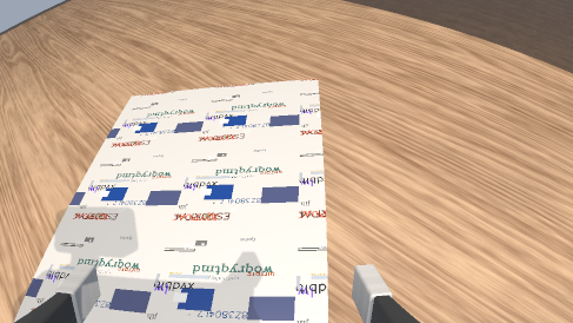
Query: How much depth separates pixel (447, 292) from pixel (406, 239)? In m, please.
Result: Roughly 0.032 meters.
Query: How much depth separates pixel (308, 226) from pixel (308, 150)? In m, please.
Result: Roughly 0.058 meters.
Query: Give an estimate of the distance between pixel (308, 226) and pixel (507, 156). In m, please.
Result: Roughly 0.174 meters.
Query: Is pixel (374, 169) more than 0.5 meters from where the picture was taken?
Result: Nope.
